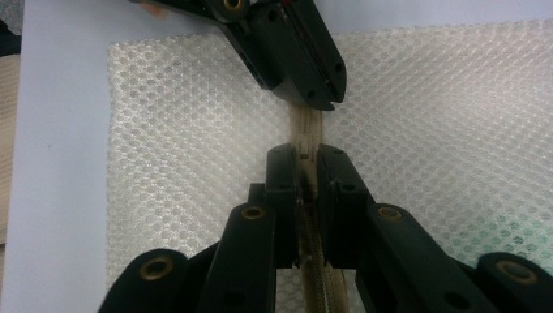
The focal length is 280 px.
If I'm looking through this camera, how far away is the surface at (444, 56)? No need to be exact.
12 cm or so.
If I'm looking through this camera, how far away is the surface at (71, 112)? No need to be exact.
12 cm or so.
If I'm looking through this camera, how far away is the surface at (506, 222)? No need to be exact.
11 cm or so.
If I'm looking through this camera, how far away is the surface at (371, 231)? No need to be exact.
7 cm or so.
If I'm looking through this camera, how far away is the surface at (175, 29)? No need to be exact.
13 cm or so.
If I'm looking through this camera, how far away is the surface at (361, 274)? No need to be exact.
7 cm or so.
